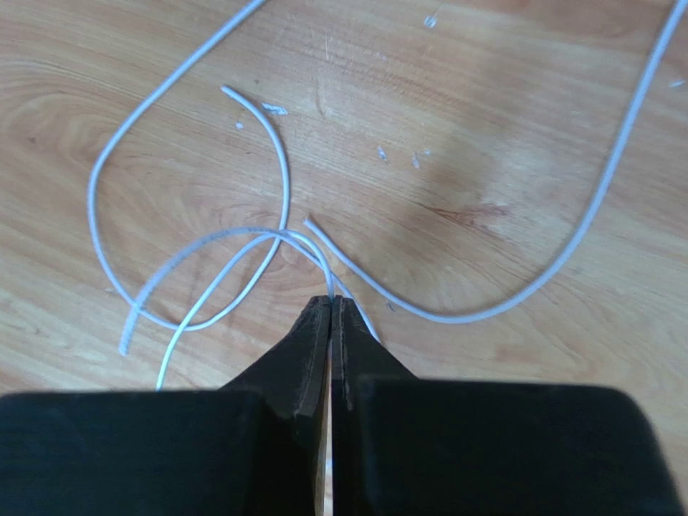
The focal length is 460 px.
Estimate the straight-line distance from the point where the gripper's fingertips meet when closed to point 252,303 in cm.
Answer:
4.2

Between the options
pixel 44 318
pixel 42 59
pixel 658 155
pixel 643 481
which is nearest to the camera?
pixel 643 481

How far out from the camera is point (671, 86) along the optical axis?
0.423 ft

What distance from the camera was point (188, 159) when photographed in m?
0.161

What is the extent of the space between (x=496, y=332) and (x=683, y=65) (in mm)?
95

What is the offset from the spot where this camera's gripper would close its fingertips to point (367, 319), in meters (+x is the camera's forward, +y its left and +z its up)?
(0.022, -0.014, -0.006)

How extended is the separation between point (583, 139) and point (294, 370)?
0.360 feet

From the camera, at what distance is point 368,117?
146 mm

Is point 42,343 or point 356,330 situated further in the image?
point 42,343

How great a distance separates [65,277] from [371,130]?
0.465 feet

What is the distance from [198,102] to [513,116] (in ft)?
0.331

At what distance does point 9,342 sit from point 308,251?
0.157 meters

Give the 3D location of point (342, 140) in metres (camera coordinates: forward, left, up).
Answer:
(0.149, 0.001, 0.038)

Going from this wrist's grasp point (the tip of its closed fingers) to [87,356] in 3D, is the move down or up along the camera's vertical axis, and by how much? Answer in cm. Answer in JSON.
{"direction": "down", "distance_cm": 2.8}

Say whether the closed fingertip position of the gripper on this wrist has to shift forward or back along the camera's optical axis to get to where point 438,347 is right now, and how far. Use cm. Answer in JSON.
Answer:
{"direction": "forward", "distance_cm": 2.2}

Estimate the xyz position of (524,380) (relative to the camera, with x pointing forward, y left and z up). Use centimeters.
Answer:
(17.6, -6.8, -4.6)

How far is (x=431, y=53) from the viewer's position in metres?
0.136

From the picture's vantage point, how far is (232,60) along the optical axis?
5.75 inches

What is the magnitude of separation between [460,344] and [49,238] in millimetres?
168

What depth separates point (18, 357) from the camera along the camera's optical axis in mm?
213

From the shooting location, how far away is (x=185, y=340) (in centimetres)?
19.1

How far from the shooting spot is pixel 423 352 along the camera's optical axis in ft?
0.568

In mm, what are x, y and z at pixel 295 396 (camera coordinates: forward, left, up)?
(73, 8, -22)

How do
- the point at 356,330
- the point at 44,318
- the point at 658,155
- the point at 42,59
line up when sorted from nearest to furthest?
the point at 356,330
the point at 658,155
the point at 42,59
the point at 44,318

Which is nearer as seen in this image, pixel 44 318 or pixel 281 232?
pixel 281 232

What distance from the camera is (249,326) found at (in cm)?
18.3

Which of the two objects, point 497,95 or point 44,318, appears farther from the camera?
point 44,318
